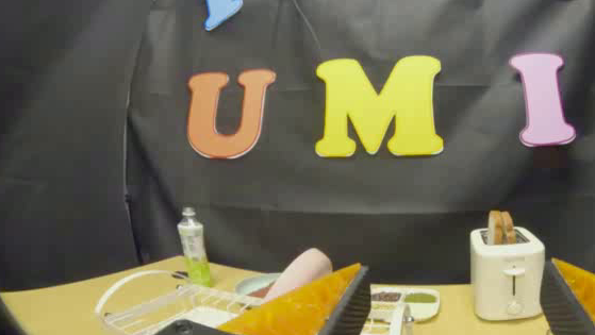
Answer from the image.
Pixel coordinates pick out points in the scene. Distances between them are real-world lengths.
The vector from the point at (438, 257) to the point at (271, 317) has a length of 81.8 centimetres.
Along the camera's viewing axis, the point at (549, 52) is 72.0 centimetres out.
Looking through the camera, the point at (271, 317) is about 11.0 centimetres away.
